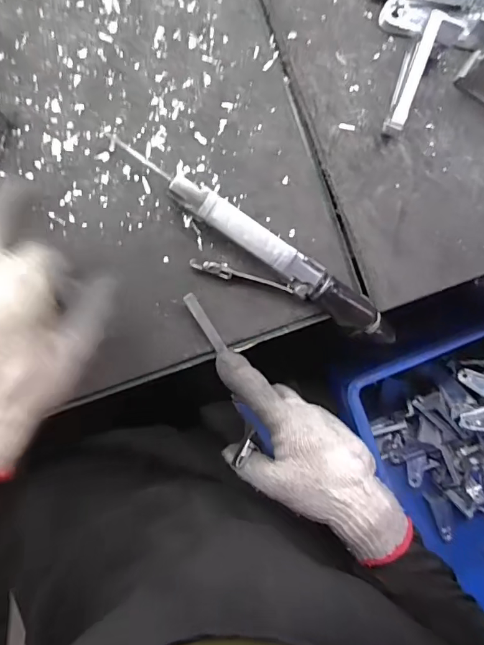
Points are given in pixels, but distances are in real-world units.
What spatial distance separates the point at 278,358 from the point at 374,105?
414mm

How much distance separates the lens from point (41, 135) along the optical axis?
1.238 ft

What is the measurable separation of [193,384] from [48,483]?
180mm

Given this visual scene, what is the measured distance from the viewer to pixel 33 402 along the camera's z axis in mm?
259

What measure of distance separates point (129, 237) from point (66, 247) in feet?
0.170

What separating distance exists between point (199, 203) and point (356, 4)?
0.239 meters

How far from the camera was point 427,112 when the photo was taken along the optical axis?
407 mm

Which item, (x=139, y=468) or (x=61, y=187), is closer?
(x=61, y=187)

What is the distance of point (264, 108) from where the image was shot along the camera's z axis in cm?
39.3

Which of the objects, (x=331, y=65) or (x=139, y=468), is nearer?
(x=331, y=65)

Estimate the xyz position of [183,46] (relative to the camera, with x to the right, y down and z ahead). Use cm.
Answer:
(-5.1, -24.0, 39.0)

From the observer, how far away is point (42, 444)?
450 millimetres

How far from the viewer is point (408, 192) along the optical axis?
40.1 cm

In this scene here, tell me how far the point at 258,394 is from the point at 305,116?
0.245 meters

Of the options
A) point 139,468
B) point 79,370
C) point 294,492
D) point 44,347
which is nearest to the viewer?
point 44,347

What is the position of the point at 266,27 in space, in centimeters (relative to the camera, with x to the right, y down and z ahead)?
(2.2, -26.0, 39.4)

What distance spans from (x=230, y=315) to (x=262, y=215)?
3.64 inches

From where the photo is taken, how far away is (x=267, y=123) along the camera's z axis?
1.291ft

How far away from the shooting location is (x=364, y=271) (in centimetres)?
39.5

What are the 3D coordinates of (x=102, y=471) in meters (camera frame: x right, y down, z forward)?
(-0.149, 0.161, 0.481)

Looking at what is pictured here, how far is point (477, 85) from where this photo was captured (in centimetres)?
40.0

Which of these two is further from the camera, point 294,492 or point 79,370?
point 294,492

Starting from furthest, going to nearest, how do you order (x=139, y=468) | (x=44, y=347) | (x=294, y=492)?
1. (x=139, y=468)
2. (x=294, y=492)
3. (x=44, y=347)
